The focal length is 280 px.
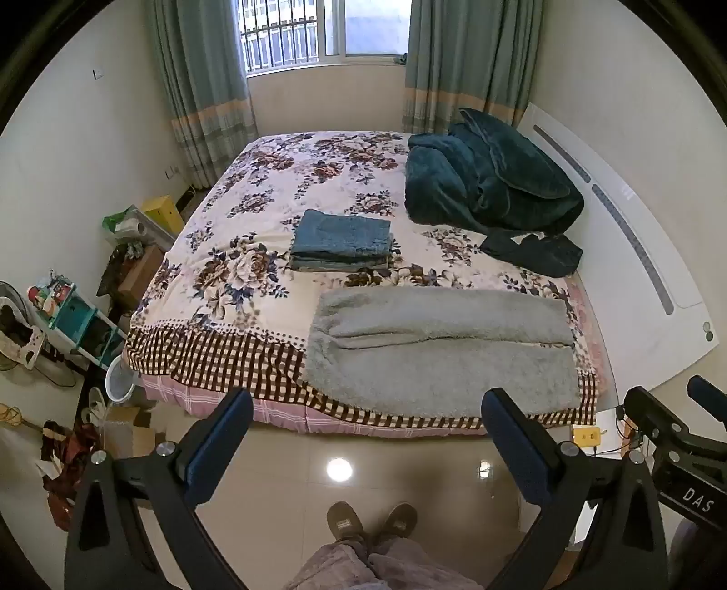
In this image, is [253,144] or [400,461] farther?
[253,144]

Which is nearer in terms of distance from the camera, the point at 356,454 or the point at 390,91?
the point at 356,454

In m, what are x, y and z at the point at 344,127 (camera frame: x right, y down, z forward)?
(-0.165, -1.346, 1.759)

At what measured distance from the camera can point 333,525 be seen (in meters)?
0.828

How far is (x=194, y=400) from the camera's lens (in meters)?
0.709

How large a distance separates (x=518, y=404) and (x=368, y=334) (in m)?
0.483

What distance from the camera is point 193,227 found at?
1121 millimetres

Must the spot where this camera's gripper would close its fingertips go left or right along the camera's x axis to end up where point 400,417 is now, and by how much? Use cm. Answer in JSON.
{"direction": "right", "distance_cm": 9.0}

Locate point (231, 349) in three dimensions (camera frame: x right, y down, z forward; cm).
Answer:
(-40.2, 12.6, 75.2)

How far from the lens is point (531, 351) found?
2.483ft

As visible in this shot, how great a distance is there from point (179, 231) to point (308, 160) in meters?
1.145

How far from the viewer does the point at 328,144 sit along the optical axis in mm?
1480

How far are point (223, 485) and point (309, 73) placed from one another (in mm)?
2458

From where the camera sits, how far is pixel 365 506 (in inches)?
35.16

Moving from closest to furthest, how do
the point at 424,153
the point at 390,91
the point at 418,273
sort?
the point at 418,273 → the point at 424,153 → the point at 390,91

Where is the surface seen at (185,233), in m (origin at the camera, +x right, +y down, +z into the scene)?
(-0.878, -0.355, 1.104)

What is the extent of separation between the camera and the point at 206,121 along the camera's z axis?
60.86 inches

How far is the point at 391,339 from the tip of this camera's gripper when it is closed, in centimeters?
65.9

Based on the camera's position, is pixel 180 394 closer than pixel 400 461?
Yes

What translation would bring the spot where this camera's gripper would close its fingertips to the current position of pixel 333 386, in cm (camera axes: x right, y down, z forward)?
(-8.5, 16.8, 55.6)

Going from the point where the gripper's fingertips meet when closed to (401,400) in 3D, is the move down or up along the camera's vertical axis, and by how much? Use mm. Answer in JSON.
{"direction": "down", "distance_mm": 204}

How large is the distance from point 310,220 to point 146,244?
136.2 centimetres

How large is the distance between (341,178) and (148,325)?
1.083 meters

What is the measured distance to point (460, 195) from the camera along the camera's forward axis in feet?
3.290

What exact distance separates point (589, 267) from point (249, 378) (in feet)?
4.486

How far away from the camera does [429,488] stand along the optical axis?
0.934 m

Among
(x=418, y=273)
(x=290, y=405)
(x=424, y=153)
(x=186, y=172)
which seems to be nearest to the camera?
(x=290, y=405)
